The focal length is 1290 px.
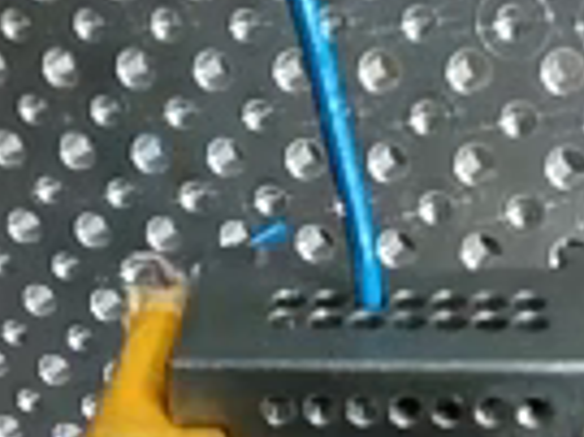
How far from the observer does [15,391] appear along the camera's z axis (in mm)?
357

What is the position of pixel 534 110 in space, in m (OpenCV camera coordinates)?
(0.050, -0.022, 0.265)

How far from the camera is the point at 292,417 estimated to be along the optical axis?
12.1cm

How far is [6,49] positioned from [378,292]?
209 millimetres

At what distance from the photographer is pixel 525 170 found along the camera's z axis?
0.27 meters

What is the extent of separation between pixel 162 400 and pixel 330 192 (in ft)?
0.56

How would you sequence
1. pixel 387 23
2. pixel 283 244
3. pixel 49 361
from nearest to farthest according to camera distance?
1. pixel 387 23
2. pixel 283 244
3. pixel 49 361

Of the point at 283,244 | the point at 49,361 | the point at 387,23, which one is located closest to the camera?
the point at 387,23

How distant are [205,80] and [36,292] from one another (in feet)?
0.27

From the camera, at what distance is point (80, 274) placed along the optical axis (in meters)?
0.33

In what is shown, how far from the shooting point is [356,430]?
0.395ft

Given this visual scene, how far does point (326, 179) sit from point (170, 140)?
0.04 metres

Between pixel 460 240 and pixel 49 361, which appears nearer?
pixel 460 240

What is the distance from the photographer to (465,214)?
280mm

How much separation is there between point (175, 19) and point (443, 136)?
2.68 inches

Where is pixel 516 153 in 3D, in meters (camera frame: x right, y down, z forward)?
(0.047, -0.014, 0.270)

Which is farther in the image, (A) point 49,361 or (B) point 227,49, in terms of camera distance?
(A) point 49,361

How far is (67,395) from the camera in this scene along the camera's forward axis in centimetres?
35.0

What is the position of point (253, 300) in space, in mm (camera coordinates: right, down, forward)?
(-4, 8, 128)

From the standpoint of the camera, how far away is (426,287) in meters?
0.13

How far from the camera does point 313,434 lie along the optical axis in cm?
12.1

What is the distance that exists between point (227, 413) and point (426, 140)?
0.17 m

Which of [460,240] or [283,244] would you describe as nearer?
[460,240]
